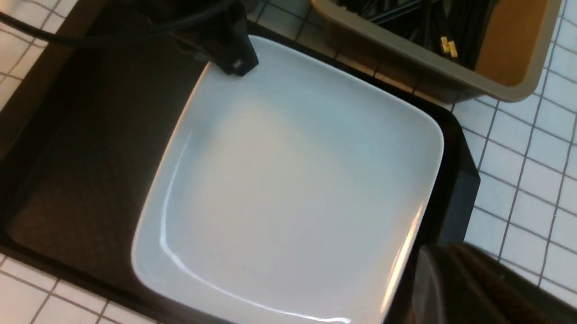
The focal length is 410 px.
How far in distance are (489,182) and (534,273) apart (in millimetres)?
105

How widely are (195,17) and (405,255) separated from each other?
0.918ft

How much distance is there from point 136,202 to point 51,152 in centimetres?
9.3

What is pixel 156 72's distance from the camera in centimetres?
41.8

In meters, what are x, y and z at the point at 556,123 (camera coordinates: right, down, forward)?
(0.304, -0.054, 0.483)

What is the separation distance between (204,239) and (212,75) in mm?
157

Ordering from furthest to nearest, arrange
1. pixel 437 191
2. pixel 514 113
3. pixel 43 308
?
pixel 514 113 → pixel 437 191 → pixel 43 308

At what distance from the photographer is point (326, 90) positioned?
0.427 metres

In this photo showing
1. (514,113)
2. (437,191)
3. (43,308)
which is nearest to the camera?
(43,308)

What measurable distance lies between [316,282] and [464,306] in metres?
0.305

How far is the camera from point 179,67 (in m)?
0.423

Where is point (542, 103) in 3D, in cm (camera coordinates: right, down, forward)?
(29.2, -7.9, 48.7)

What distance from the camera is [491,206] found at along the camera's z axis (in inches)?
17.48

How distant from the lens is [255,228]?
15.17 inches

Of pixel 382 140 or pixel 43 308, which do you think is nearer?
pixel 43 308

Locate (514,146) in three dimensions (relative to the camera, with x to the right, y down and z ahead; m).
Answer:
(0.247, -0.026, 0.467)

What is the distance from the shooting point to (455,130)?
0.437 m

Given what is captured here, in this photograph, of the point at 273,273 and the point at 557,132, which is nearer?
the point at 273,273

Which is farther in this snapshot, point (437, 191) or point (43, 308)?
point (437, 191)

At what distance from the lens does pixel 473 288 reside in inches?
3.56

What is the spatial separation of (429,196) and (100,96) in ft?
1.119

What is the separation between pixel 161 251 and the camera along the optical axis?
36.2cm

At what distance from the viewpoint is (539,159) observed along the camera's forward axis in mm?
467
